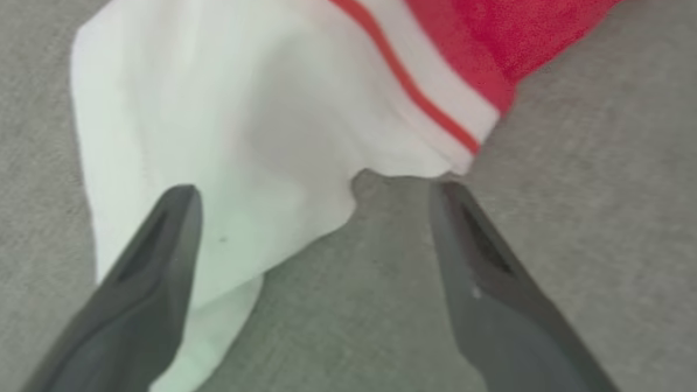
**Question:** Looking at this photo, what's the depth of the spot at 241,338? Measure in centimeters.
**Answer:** 16.7 centimetres

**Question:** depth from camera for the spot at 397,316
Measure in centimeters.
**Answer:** 15.3 centimetres

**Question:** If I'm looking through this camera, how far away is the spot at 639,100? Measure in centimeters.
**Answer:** 14.0 centimetres

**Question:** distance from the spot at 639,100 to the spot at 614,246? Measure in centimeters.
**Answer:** 3.6 centimetres

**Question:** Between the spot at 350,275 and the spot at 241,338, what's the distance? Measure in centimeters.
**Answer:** 3.7 centimetres

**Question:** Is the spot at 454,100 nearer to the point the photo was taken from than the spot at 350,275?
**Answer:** Yes

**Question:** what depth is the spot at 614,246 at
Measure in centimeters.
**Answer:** 13.9 centimetres

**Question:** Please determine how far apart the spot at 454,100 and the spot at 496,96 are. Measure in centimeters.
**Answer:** 1.1 centimetres

